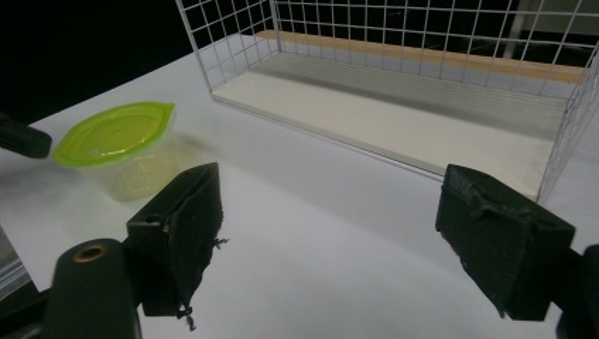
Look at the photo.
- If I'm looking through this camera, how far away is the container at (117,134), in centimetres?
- approx. 29.3 centimetres
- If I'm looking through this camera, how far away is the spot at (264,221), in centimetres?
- approx. 26.4 centimetres
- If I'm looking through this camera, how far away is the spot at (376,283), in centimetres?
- approx. 20.9 centimetres
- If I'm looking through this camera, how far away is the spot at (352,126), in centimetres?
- approx. 32.7 centimetres
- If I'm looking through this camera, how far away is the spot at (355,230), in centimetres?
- approx. 24.3 centimetres
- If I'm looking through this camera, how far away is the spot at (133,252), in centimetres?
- approx. 6.8 centimetres
